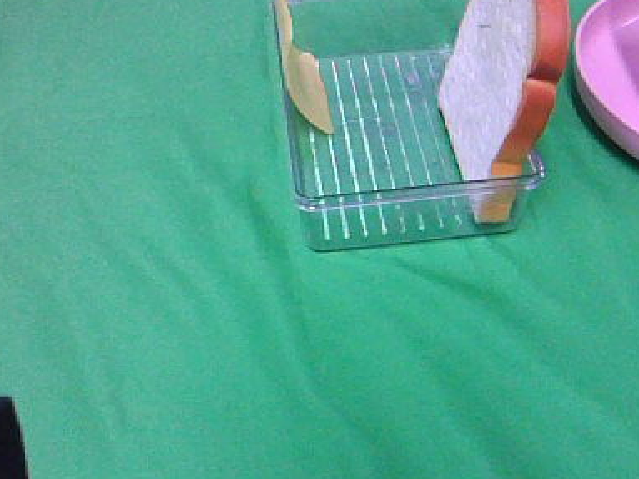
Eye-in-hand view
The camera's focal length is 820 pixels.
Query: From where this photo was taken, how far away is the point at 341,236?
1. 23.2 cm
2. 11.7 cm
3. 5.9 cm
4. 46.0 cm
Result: 4
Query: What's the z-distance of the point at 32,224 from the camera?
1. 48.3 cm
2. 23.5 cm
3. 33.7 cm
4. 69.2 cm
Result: 1
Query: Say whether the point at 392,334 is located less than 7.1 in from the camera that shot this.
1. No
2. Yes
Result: 1
